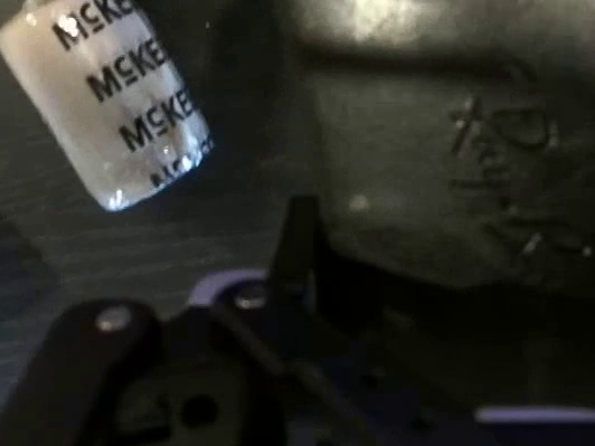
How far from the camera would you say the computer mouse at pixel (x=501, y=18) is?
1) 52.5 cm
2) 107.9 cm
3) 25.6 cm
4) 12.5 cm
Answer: 4
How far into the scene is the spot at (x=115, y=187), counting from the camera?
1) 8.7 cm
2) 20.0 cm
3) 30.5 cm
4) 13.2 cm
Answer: 3
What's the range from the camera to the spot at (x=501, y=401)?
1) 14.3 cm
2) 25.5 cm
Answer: 1
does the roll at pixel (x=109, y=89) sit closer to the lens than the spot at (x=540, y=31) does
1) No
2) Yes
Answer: 1
